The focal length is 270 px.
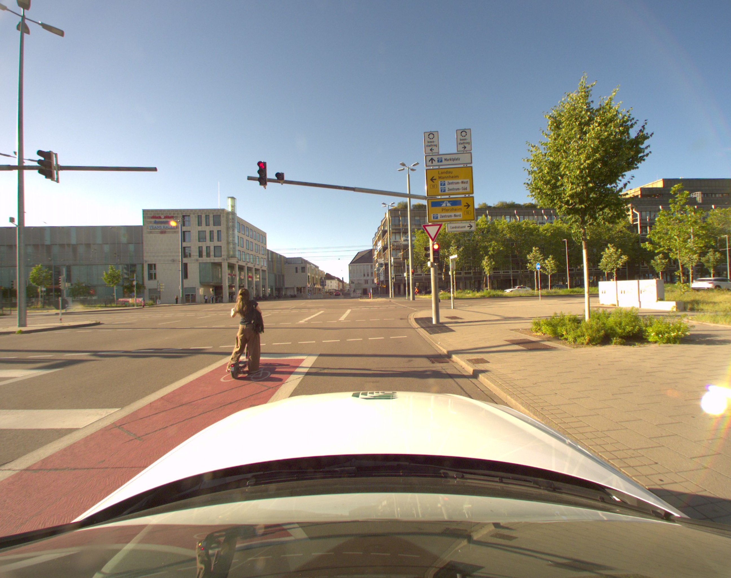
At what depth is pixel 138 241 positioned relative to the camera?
6039 centimetres

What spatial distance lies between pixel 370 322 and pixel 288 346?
17.2 ft

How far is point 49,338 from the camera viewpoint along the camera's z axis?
30.3ft

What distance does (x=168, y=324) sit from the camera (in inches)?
512

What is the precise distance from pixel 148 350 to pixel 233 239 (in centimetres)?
6247

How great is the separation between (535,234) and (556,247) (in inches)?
197

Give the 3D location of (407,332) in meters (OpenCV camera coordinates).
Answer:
(1.23, 1.51, 9.22)

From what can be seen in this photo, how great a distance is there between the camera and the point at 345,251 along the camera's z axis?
37202 millimetres

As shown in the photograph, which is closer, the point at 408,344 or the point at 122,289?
the point at 408,344

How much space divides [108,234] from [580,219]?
8267cm

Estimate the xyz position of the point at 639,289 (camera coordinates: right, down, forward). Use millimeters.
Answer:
(13812, 92, 14054)

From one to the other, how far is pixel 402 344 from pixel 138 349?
281 inches

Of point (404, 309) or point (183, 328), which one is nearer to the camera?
point (183, 328)

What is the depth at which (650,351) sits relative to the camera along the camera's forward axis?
5241 mm

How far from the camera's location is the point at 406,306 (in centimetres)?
2223

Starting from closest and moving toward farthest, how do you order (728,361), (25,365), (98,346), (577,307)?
(728,361), (25,365), (98,346), (577,307)

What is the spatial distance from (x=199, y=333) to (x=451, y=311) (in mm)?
12807

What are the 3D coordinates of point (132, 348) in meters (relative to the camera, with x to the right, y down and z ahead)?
(-6.38, 1.61, 7.32)

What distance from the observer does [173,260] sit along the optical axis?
6064 cm

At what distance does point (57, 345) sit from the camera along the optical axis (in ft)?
26.0

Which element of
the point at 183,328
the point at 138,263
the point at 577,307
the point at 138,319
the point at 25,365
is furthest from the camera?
the point at 138,263

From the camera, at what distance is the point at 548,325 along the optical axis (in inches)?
291

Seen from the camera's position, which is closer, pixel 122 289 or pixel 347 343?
pixel 347 343
